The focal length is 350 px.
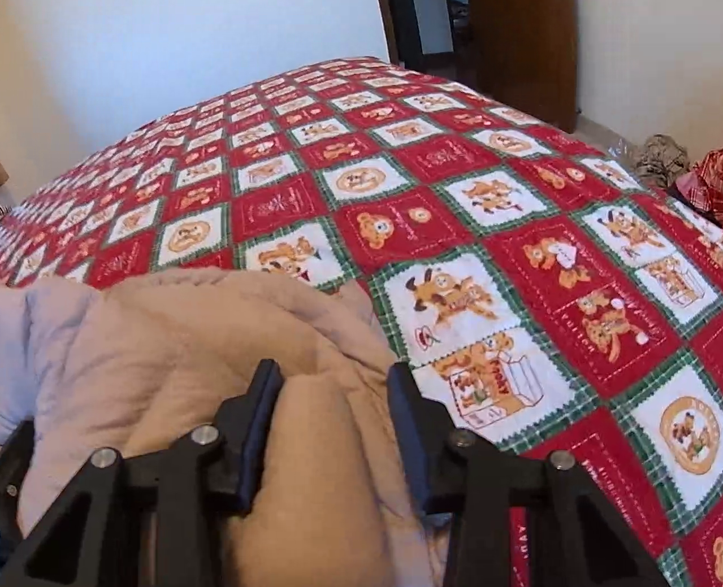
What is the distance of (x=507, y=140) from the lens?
1.200 ft

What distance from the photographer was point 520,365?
0.180 m

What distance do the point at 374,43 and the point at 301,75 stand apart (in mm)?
1279

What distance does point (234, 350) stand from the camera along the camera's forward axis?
14.1 cm

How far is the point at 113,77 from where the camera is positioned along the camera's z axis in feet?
4.202

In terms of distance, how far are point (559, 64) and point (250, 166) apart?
6.775ft

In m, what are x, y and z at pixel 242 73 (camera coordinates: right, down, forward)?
(-0.654, -1.260, 1.604)

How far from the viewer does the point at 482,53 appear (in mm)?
2061

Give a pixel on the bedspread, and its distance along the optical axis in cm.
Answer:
(453,214), 28.5 cm

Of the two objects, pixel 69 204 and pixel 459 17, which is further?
pixel 459 17

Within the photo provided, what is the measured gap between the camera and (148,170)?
21.76 inches

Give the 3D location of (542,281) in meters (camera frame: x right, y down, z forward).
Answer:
(0.126, -0.008, 0.217)

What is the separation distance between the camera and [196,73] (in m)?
1.498

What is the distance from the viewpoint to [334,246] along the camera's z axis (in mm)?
280

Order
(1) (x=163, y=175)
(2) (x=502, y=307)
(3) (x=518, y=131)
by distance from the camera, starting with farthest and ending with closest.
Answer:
(1) (x=163, y=175)
(3) (x=518, y=131)
(2) (x=502, y=307)

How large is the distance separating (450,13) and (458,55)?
0.569m

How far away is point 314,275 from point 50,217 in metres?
0.744

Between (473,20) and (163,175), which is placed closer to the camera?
(163,175)
